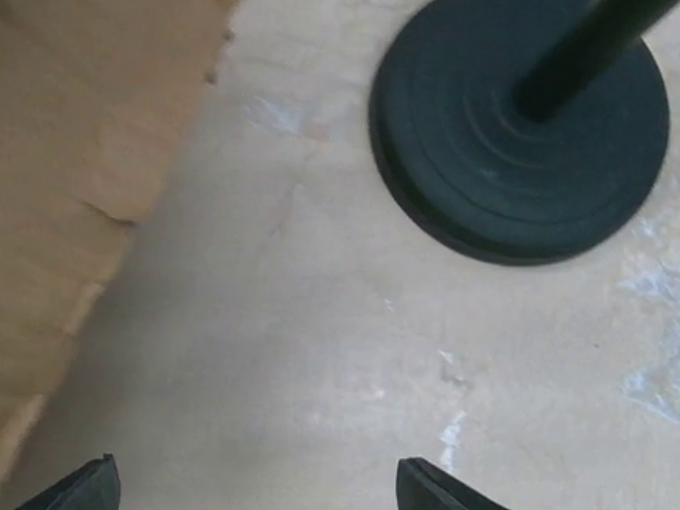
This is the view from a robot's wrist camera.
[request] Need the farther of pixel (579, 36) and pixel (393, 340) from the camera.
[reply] Pixel (393, 340).
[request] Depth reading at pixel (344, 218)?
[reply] 25.1 cm.
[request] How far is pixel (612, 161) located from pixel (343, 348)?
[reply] 11.6 cm.
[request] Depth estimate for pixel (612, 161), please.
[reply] 25.4 cm.
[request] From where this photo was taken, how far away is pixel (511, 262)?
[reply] 25.0 cm.
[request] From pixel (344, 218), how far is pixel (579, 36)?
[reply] 9.4 cm.
